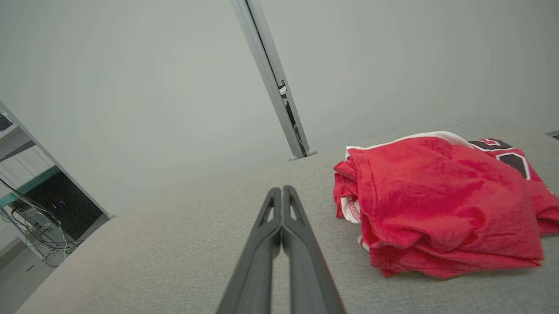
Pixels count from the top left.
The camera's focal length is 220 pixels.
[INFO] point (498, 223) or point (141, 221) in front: Point (498, 223)
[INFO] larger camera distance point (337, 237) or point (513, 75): Point (513, 75)
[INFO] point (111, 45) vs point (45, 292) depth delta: 21 cm
